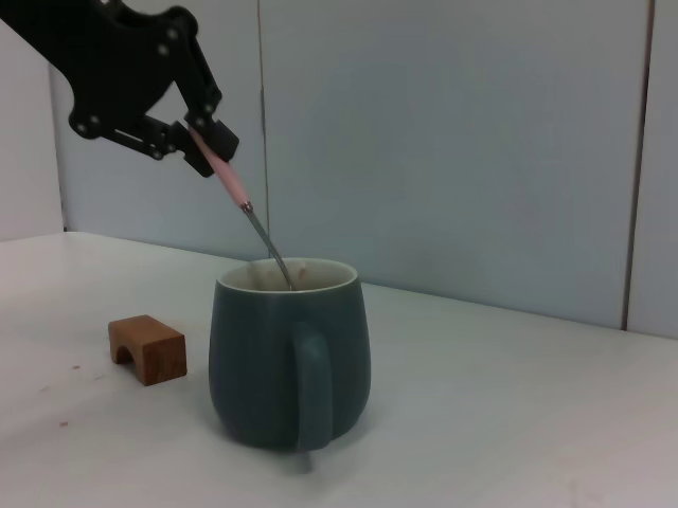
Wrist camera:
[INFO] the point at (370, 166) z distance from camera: 63cm
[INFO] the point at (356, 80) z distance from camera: 62cm
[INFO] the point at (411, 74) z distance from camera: 58cm
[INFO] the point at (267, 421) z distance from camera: 33cm
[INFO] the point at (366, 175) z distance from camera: 64cm
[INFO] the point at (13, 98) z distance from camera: 86cm
